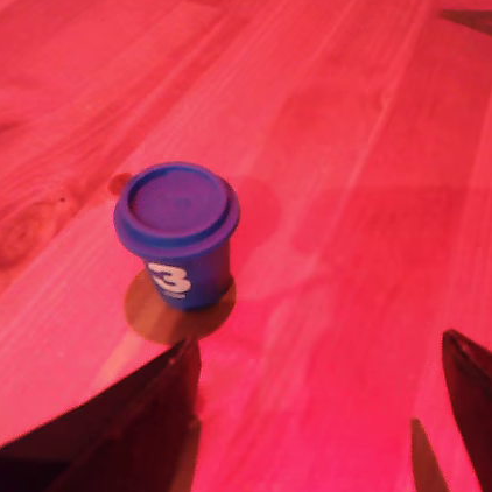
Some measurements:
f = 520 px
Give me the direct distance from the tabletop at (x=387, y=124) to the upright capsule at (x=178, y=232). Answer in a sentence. I get 13.7 centimeters.
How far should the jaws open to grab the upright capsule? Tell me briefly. 3.3 centimeters or so.
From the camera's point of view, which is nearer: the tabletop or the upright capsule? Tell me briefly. The upright capsule, I think.
